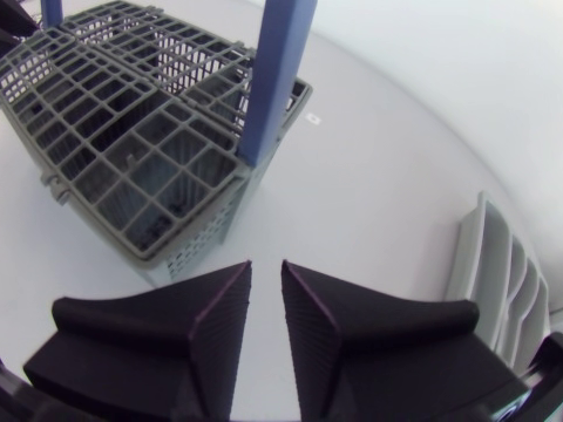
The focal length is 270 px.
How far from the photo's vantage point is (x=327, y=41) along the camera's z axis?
0.469 m

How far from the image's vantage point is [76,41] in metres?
0.118

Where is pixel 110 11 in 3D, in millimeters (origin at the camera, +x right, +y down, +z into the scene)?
(-146, -171, 145)

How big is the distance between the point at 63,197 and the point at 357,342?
11.8cm

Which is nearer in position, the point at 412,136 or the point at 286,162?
the point at 286,162

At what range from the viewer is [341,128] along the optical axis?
33.8 cm

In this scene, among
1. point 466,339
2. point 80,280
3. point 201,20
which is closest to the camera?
point 466,339

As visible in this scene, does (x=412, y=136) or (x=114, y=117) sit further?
(x=412, y=136)

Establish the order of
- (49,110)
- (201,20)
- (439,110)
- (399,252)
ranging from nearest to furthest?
(49,110)
(399,252)
(201,20)
(439,110)

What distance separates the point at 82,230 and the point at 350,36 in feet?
1.833

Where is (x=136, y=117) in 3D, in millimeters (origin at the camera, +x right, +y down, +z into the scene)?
(-74, -47, 116)

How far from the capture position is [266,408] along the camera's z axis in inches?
6.65

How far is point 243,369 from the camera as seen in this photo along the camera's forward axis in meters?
0.179

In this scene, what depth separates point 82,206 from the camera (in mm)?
85

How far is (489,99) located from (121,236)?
24.19 inches

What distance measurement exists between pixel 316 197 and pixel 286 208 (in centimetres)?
3.6

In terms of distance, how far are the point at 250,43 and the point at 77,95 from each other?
1.139ft

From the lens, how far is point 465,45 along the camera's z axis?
0.339 m

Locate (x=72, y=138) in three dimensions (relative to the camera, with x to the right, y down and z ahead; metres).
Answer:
(-0.100, -0.033, 0.095)

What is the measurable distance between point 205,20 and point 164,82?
0.377 metres

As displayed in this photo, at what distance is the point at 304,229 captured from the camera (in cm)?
25.1

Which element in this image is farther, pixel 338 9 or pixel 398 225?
pixel 338 9

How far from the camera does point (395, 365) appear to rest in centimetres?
3.7
